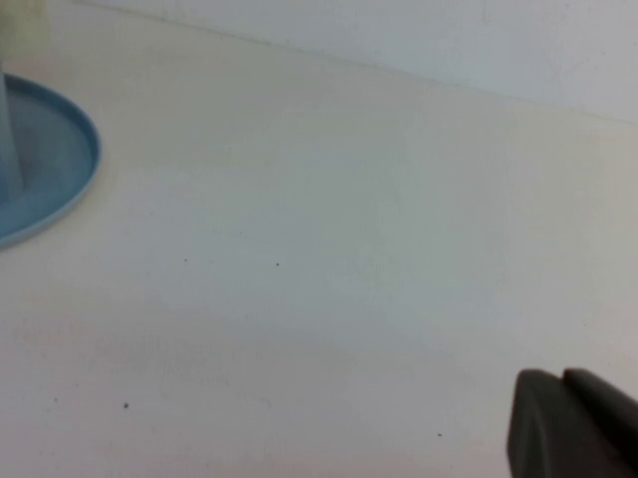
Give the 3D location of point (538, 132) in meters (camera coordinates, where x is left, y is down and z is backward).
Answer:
(-0.195, -0.097, -0.517)

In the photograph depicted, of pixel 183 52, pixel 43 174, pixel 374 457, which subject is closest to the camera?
pixel 374 457

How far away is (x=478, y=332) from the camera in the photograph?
0.33 metres

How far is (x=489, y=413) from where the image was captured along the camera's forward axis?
29.4cm

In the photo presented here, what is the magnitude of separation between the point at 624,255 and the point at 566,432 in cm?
36.3

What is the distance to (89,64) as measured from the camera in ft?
1.52

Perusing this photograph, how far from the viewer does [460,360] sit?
1.031 ft

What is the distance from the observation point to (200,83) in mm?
476

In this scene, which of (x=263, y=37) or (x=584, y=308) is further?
(x=263, y=37)

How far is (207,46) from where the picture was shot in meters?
0.52

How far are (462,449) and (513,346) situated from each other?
77 mm

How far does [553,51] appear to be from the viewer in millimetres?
533

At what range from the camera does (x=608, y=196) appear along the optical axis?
461 mm

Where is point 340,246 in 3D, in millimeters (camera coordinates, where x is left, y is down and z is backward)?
(-18, 0, -362)

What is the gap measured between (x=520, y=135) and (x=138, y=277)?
13.57 inches

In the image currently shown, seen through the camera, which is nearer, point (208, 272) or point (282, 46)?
point (208, 272)

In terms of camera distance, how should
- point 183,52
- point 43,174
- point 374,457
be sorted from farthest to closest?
point 183,52 > point 43,174 > point 374,457

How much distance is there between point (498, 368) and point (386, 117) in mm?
244

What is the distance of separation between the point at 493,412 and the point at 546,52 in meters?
0.37

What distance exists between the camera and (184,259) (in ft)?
1.09

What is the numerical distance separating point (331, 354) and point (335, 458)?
0.06 metres

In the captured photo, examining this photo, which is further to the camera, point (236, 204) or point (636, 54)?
point (636, 54)

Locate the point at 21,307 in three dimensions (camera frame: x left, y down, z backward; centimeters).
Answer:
(13.9, 3.0, -29.1)
